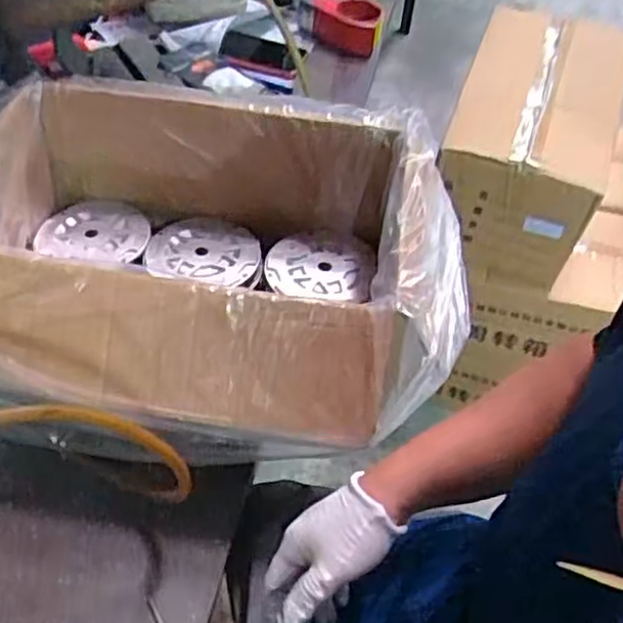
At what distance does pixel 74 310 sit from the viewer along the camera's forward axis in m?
0.620

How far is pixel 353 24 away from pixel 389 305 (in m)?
0.714

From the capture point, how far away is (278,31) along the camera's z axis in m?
1.195

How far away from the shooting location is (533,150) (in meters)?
1.080

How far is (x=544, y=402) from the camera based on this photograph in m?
0.514

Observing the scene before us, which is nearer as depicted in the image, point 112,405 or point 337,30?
point 112,405

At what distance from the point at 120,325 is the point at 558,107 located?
78.3cm

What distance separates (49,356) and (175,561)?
0.244m

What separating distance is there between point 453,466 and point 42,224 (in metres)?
0.585

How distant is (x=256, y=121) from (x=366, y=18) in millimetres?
475

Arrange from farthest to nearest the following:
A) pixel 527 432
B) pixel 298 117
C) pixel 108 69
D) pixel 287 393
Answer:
pixel 108 69, pixel 298 117, pixel 287 393, pixel 527 432

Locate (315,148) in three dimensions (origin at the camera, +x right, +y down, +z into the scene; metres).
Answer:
(0.004, -0.179, 0.789)

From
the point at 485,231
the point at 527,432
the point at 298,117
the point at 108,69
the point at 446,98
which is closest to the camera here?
the point at 527,432

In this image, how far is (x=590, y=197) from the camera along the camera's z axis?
1.047 meters

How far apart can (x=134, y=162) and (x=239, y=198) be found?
13.8 cm

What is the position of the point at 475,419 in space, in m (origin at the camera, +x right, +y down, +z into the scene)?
(0.120, 0.080, 0.524)

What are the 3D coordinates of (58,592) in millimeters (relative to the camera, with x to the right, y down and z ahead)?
(-244, 272, 663)

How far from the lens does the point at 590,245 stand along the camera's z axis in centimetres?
125.1

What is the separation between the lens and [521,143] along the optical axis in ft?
3.511

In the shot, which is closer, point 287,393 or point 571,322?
point 287,393

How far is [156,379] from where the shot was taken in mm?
614

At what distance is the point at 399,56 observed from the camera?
2215mm

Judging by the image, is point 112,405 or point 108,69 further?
point 108,69
